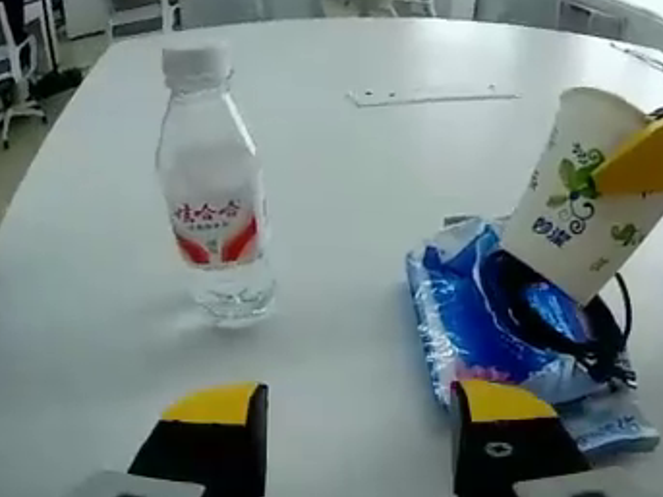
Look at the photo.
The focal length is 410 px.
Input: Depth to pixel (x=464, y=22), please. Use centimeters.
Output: Roughly 106.2 cm
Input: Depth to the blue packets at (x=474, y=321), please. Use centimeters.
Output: Roughly 23.7 cm
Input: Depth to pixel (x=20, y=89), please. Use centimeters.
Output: Roughly 198.3 cm
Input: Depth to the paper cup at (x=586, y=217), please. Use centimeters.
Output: Roughly 13.7 cm
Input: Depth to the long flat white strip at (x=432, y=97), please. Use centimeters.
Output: Roughly 55.6 cm
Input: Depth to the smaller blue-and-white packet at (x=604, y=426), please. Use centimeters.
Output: Roughly 18.7 cm
